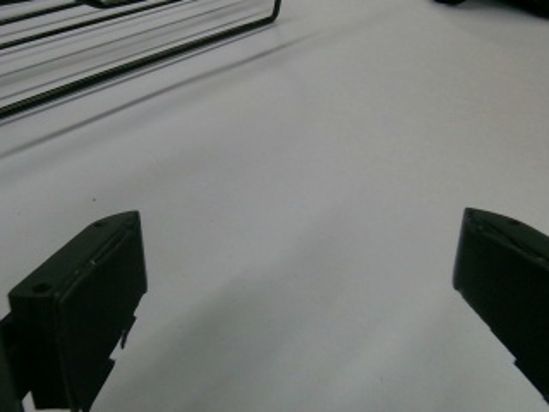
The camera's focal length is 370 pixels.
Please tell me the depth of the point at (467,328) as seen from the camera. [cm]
Its depth is about 14.2 cm.
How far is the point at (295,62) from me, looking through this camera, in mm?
I'd say 229 mm.
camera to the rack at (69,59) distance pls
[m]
Approximately 0.205 m.
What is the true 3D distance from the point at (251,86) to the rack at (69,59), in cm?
About 10.5 cm.
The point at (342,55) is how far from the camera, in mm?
It's about 239 mm away.
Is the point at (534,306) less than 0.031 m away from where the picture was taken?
nope
